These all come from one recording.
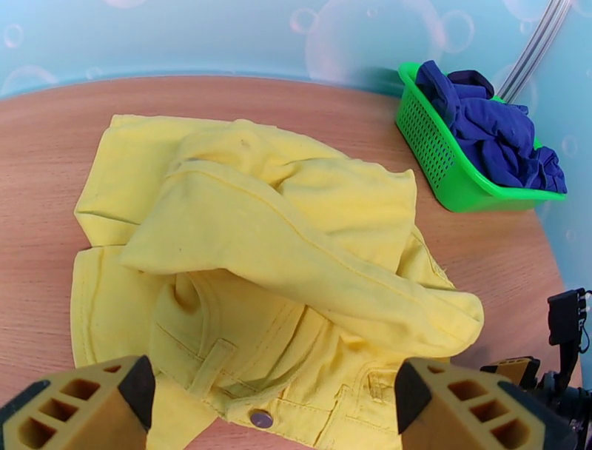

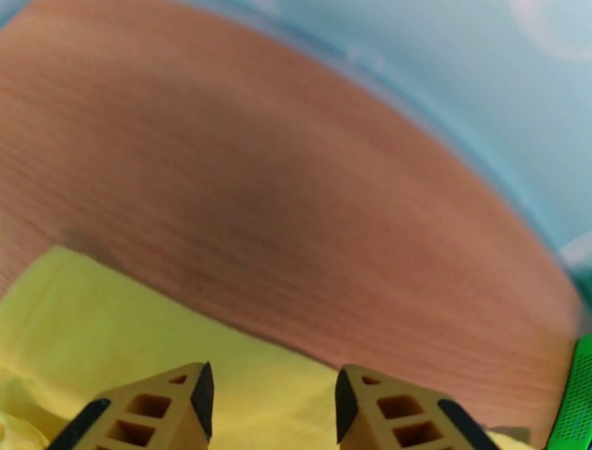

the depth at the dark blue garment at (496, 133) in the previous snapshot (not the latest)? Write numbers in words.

thirty-seven centimetres

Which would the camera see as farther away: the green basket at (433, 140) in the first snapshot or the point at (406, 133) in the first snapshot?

the point at (406, 133) in the first snapshot

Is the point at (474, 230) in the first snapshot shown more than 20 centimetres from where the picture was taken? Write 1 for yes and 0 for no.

1

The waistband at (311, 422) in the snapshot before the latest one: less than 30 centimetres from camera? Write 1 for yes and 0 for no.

1

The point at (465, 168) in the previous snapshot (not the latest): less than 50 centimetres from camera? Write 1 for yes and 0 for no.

1

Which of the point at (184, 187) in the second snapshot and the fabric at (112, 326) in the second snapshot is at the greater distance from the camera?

the point at (184, 187) in the second snapshot

